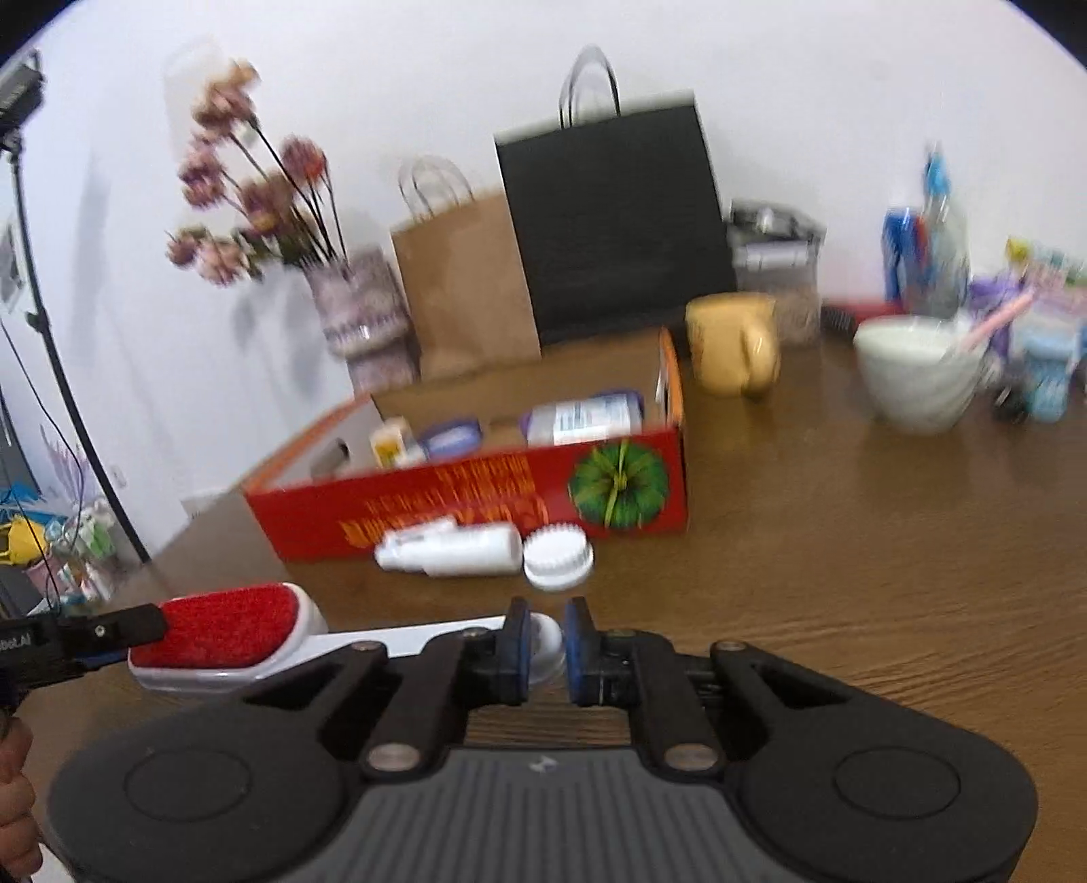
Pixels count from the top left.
How far is the round ridged cap from me, looking through this camera?
Answer:
~286 millimeters
Would you say the round ridged cap is wider than 30 millimeters?
Answer:
yes
Nearer to camera: the yellow mug, or the white bottle?
Answer:
the white bottle
Give the depth of the bowl relative to the camera.
Answer:
~293 millimeters
